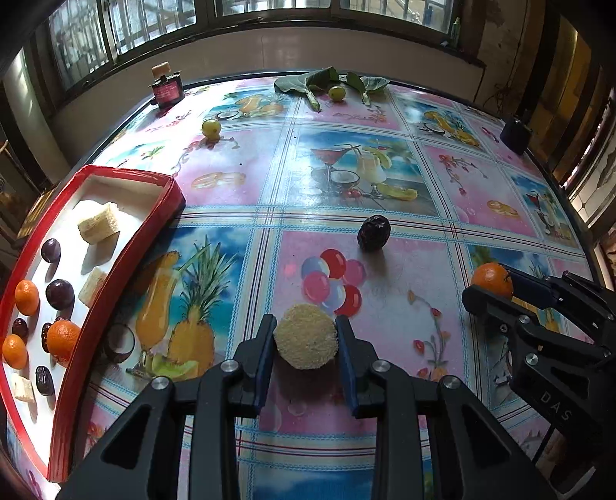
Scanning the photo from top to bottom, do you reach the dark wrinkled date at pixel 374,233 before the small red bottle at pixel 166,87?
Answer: no
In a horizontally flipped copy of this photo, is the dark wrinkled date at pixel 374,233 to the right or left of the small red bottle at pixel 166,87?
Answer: left
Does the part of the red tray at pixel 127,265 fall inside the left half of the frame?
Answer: yes
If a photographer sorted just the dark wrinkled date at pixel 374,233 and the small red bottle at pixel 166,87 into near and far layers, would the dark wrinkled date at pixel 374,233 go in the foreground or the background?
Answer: the foreground
